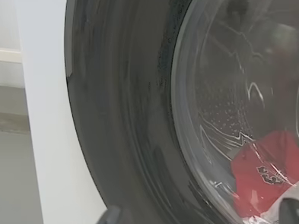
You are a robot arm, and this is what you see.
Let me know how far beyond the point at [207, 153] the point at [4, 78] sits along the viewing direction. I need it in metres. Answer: 0.856 meters.
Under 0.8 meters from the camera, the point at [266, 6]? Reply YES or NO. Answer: YES.
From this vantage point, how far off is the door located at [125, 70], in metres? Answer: 0.330 meters.
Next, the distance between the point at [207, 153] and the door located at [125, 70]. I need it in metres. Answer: 0.128 meters.
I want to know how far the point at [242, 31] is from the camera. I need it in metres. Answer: 0.360 meters.
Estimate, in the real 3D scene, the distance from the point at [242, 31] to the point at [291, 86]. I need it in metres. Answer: 0.082 meters.
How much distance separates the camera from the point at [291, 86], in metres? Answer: 0.384 meters.
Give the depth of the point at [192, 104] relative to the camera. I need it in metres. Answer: 0.374 meters.
